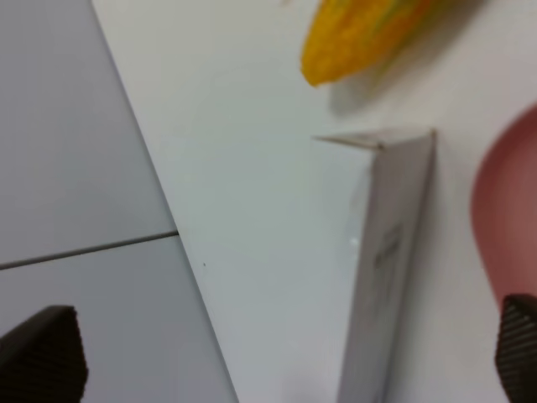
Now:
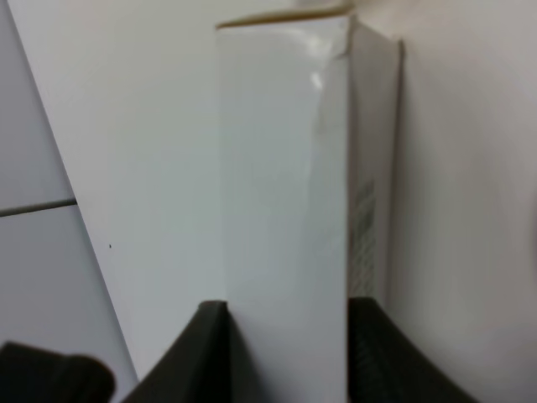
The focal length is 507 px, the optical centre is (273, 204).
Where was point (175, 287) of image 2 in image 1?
[255, 294]
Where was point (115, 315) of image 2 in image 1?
[208, 318]
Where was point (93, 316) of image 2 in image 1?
[193, 318]
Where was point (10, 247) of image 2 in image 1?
[135, 266]
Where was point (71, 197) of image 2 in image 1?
[174, 229]
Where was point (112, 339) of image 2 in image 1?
[207, 336]
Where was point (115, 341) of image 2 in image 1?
[209, 337]
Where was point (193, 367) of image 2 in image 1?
on the gripper
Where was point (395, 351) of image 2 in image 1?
on the gripper
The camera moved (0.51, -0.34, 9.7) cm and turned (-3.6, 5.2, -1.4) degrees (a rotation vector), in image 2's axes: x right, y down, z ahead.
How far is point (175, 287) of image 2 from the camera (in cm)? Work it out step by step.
Match in image 1: (255, 294)
Lens distortion: small
With the camera's turn undone = (255, 294) rotated by (3.6, -5.2, 1.4) degrees = (207, 261)
Parallax in x = 207 − 175 = 32 px
Pixels from centre = 207 − 273 = -66 px
Depth = (focal length × move right − pixels from centre × move ahead) ÷ parallax = (507 × 0.51 − (-66) × 9.7) ÷ 32 = (258.57 − (-640.2)) ÷ 32 = 898.77 ÷ 32 = 28.1 cm
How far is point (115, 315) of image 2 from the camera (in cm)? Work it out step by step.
Match in image 1: (208, 318)
Lens distortion: small
With the camera's turn undone = (208, 318) rotated by (3.6, -5.2, 1.4) degrees = (159, 284)
Parallax in x = 159 − 115 = 44 px
Pixels from centre = 159 − 273 = -114 px
Depth = (focal length × move right − pixels from centre × move ahead) ÷ parallax = (507 × 0.51 − (-114) × 9.7) ÷ 44 = (258.57 − (-1105.8)) ÷ 44 = 1364.37 ÷ 44 = 31.0 cm
